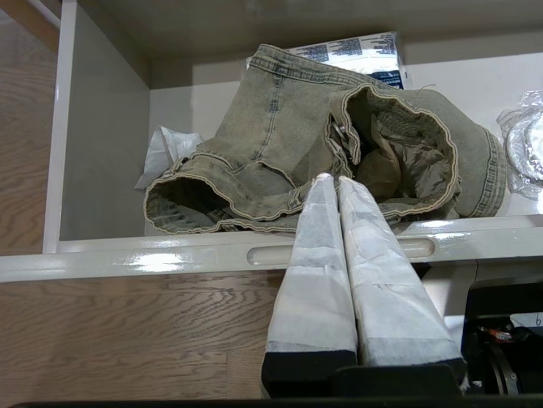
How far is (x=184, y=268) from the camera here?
0.989 feet

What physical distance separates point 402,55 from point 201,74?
0.276 metres

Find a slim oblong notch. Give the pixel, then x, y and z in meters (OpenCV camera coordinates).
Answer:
(274, 254), at (0.003, 0.040, 0.294)

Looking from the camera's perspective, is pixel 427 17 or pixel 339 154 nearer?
pixel 339 154

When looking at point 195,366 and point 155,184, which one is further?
point 195,366

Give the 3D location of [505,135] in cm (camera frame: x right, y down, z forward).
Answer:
(29.3, -8.6, 43.7)

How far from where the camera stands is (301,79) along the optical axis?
17.49 inches

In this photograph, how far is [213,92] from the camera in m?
0.515

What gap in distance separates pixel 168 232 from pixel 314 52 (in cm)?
29.1

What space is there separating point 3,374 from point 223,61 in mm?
917

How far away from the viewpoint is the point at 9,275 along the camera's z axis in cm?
31.7

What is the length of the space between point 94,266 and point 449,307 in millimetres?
485

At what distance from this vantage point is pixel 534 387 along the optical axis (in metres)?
0.523

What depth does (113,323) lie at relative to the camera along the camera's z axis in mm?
885

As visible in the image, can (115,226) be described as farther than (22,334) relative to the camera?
No

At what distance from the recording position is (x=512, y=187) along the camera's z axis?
1.391ft

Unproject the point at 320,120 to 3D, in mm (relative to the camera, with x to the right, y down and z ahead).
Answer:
(58, -97, 426)

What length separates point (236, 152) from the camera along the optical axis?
0.429 meters
